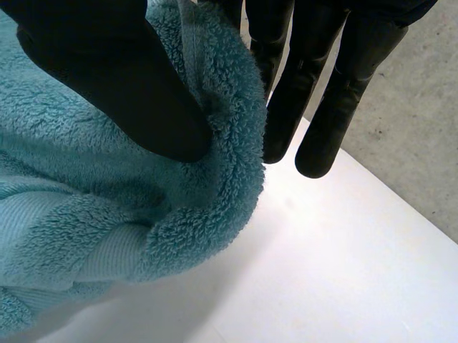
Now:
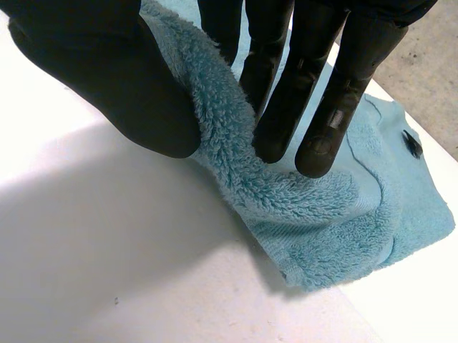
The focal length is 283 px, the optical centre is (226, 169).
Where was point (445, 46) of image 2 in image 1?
[404, 124]
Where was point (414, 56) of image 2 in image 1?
[379, 132]
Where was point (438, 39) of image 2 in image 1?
[397, 118]
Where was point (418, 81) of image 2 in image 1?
[387, 153]
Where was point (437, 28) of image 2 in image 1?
[394, 109]
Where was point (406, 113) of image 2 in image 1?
[381, 182]
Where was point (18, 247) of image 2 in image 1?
out of view
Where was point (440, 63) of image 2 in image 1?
[403, 138]
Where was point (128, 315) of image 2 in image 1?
out of view
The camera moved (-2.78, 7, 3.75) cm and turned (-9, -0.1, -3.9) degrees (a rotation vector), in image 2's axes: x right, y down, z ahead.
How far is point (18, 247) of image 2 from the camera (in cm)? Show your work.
In image 1: out of view, so can't triangulate
Depth ~ 15.4 cm
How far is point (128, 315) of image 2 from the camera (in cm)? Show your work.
In image 1: out of view, so can't triangulate
Depth ~ 15.8 cm
